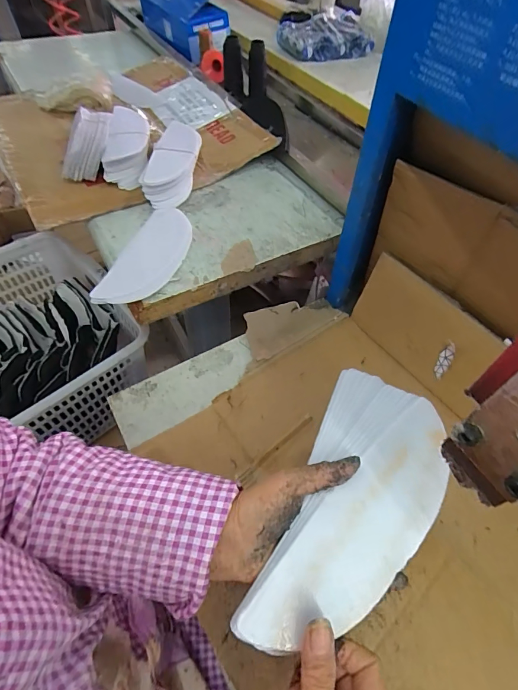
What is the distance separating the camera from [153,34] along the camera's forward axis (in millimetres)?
1273

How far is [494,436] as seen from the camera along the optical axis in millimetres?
145

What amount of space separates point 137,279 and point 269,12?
107.3cm

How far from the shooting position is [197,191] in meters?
0.736

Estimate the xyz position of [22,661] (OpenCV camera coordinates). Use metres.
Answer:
(-0.125, 0.168, 0.220)

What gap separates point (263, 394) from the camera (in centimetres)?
53.7

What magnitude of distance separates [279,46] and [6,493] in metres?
1.190

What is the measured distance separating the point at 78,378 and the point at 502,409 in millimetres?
644

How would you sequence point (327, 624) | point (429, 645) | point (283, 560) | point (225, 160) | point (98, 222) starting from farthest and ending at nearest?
point (225, 160) > point (98, 222) > point (429, 645) > point (283, 560) > point (327, 624)

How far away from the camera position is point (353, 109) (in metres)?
0.881

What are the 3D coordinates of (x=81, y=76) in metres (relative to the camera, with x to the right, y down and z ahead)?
(-0.420, -0.640, 0.929)

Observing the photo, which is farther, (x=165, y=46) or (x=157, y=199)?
(x=165, y=46)

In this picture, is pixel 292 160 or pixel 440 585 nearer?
pixel 440 585

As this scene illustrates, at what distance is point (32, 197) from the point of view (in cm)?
72.1

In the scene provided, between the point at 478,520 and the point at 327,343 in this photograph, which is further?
the point at 327,343

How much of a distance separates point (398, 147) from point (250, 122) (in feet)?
1.634

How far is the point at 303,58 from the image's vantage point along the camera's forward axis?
987 millimetres

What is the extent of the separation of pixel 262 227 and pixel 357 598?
0.551 metres

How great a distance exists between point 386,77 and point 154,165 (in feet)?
1.450

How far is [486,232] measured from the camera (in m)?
0.424

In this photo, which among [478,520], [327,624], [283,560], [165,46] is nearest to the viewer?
[327,624]

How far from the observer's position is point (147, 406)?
535 mm

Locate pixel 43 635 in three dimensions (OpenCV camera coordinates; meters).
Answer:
(-0.123, 0.167, 0.236)
